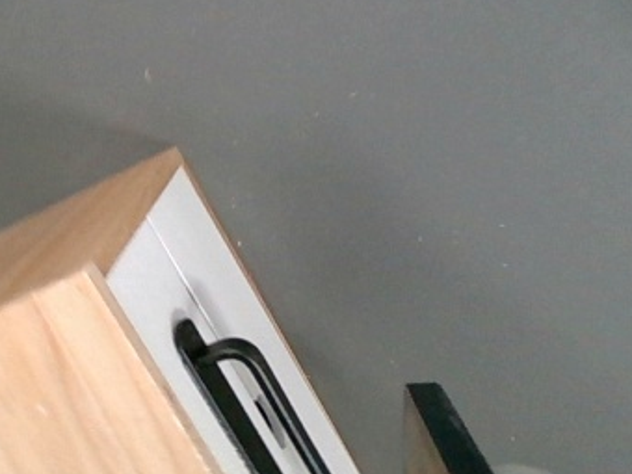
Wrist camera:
Only counting the approach direction, the handle located at (201, 355) is forward of the fingertip plane by 22.8 cm.
